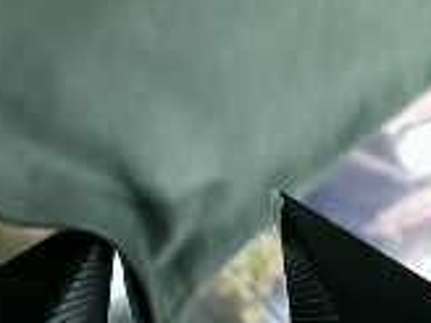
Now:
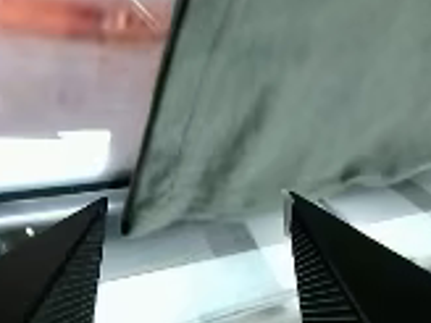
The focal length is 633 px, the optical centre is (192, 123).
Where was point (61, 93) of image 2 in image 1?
out of view
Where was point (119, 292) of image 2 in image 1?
out of view
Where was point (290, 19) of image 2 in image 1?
out of view
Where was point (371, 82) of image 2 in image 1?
out of view
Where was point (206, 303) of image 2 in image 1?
out of view
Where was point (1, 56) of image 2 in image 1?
out of view
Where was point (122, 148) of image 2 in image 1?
out of view
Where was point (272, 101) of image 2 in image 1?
out of view
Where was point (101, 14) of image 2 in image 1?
out of view
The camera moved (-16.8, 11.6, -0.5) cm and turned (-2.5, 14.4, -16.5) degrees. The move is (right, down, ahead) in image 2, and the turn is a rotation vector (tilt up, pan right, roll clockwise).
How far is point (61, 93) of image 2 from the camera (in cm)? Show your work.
In image 1: out of view, so can't triangulate
Depth by eye ~ 16.1 cm
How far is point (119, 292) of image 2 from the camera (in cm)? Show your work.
In image 1: out of view, so can't triangulate
Depth by eye ~ 22.8 cm
